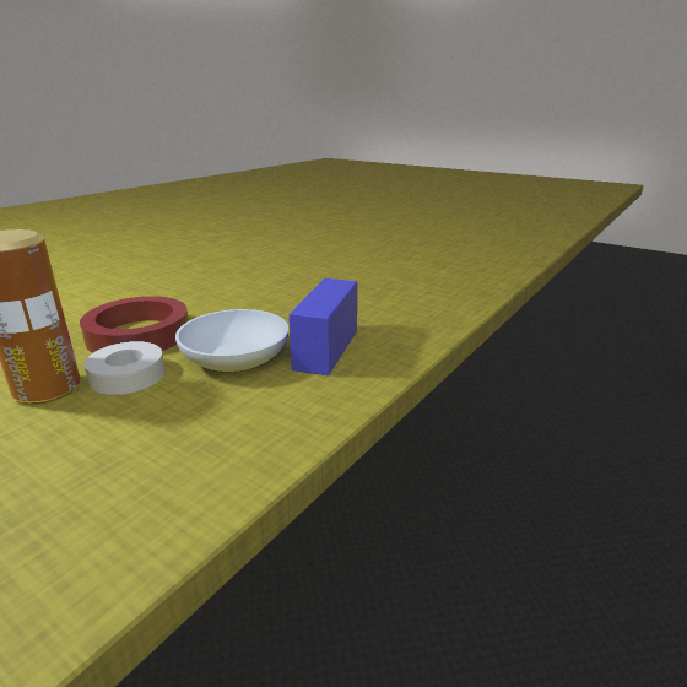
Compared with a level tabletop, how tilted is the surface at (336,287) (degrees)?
0
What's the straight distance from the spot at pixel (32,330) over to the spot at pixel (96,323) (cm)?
11.8
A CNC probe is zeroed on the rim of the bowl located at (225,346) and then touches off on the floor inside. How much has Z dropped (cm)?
2.7
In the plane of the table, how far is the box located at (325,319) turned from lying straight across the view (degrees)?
74
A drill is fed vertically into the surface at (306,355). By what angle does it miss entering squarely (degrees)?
90
